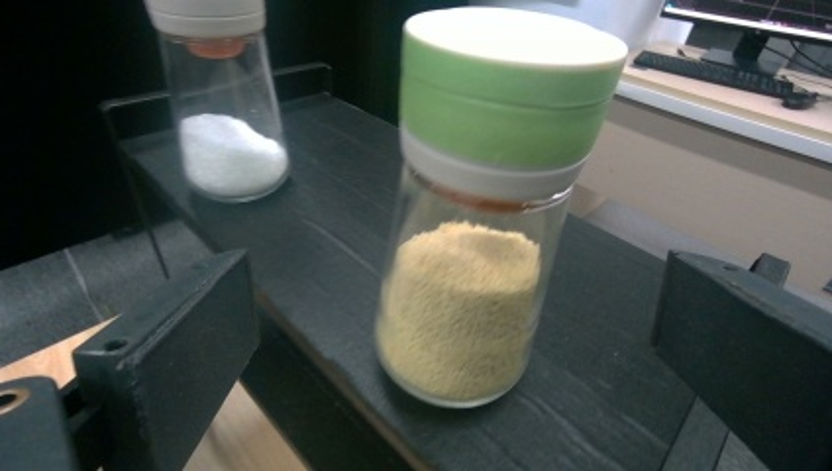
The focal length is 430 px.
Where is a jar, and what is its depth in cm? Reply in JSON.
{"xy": [212, 42], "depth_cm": 23.6}
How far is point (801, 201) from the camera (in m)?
1.04
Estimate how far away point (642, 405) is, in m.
0.20
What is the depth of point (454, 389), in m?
0.18
